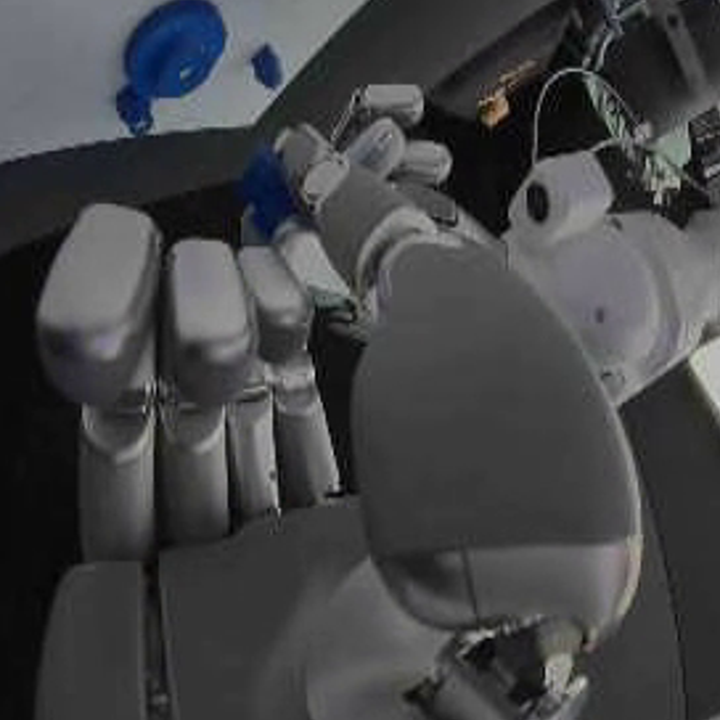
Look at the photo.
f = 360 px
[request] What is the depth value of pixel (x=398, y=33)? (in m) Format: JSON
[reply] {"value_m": 0.318}
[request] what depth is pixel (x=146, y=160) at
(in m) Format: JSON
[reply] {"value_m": 0.248}
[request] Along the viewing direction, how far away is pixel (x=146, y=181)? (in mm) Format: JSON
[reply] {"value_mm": 277}
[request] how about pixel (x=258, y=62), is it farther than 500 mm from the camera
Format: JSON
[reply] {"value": false}
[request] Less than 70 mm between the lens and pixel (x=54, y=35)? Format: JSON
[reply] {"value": false}
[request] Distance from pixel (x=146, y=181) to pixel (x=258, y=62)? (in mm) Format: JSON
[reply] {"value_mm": 151}
